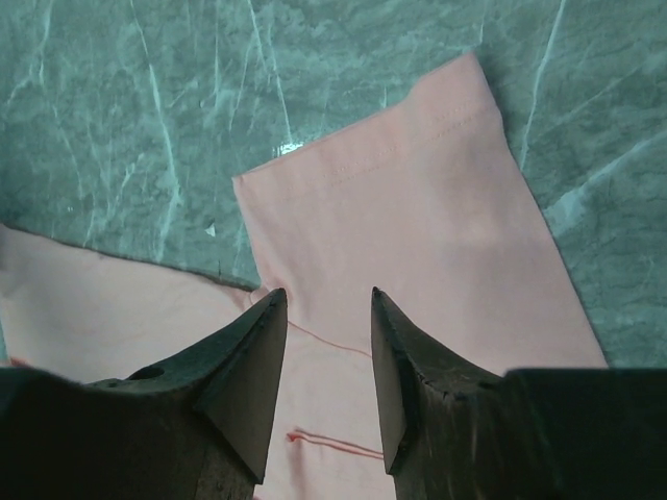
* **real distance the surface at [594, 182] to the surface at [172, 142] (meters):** 0.27
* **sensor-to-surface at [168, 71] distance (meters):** 0.29
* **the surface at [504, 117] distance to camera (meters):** 0.20
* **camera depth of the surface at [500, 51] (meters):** 0.19
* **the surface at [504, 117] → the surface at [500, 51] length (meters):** 0.03
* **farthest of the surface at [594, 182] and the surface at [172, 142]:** surface at [172, 142]
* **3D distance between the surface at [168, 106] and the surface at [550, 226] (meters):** 0.26
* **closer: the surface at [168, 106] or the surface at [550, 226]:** surface at [550, 226]
